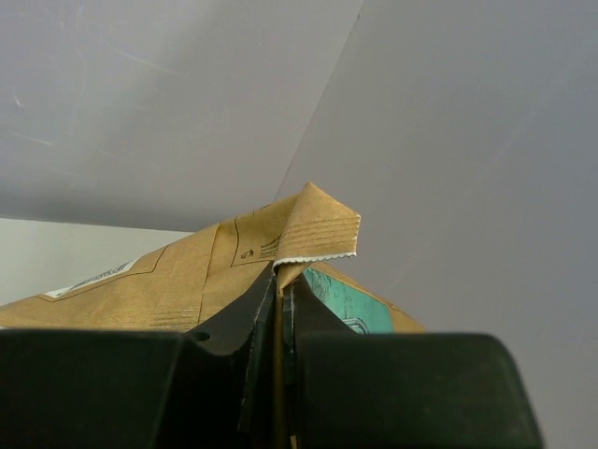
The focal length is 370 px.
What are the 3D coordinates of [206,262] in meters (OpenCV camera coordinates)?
(-0.042, 0.014, 0.165)

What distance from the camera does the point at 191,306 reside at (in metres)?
0.14

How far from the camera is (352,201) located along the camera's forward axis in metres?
0.64

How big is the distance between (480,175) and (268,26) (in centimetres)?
42.8

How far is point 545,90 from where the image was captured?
0.38 m

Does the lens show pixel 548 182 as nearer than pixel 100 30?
Yes

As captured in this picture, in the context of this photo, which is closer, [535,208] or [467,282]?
[535,208]

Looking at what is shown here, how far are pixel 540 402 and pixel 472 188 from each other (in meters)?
0.24

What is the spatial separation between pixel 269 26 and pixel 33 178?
19.75 inches

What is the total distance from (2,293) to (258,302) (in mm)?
639

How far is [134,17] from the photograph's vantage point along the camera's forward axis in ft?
1.79

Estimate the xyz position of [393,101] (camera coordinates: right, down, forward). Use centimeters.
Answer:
(14.7, -20.0, 56.9)

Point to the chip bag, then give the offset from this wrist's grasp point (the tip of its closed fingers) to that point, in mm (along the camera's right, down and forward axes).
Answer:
[299,233], offset (6, -16, -37)

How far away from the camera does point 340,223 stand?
109 millimetres

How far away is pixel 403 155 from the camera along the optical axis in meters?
0.54

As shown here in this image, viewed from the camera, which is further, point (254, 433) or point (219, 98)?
point (219, 98)

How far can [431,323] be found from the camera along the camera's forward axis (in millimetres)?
479

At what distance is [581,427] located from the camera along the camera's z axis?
0.33 meters
